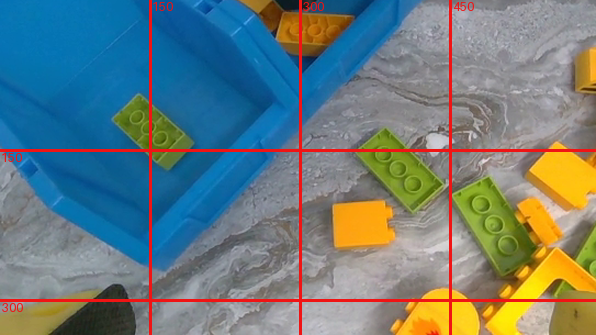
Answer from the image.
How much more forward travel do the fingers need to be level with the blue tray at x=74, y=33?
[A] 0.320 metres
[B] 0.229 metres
[A]

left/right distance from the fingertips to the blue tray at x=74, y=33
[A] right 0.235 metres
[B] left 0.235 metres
[B]

